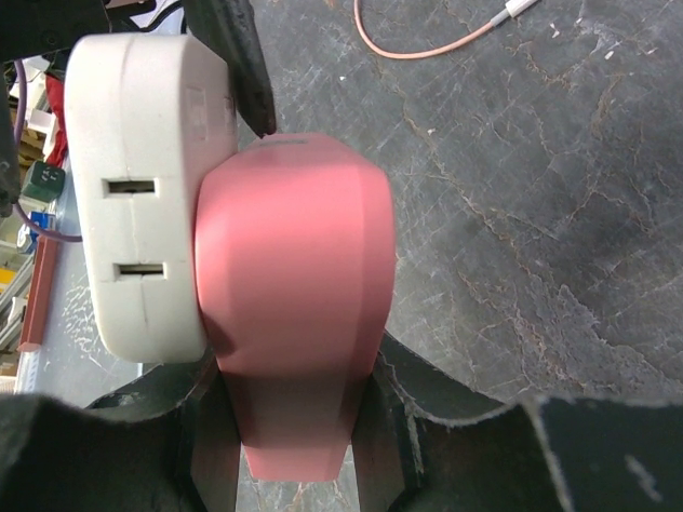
Q1. How far is the spot at pixel x=139, y=198 from where the picture was taken?
1) 7 centimetres
2) 11 centimetres
3) 4 centimetres
A1. 1

Q2. Has the spot at pixel x=50, y=248 got more than 44 centimetres of space between it and the camera?
1) Yes
2) No
A2. 1

Q3. What distance is there between the spot at pixel x=290, y=305 and the spot at pixel x=139, y=198?
1) 1 centimetre
2) 6 centimetres
3) 11 centimetres
4) 3 centimetres
A3. 4

Q4. please estimate depth for the spot at pixel x=262, y=252
1) 3 centimetres
2) 2 centimetres
3) 7 centimetres
4) 14 centimetres
A4. 3

Q5. Which of these is closer to the viewer: the spot at pixel x=402, y=292 or the spot at pixel x=65, y=252?
1) the spot at pixel x=402, y=292
2) the spot at pixel x=65, y=252
A5. 1

Q6. If I drew a straight line from the spot at pixel x=402, y=292 to the spot at pixel x=50, y=248, how long would it be?
1) 33 centimetres
2) 72 centimetres
3) 48 centimetres
4) 22 centimetres
A6. 2

Q7. I want to know how far the spot at pixel x=290, y=305 is from the camera.
1) 3 centimetres
2) 7 centimetres
A7. 2

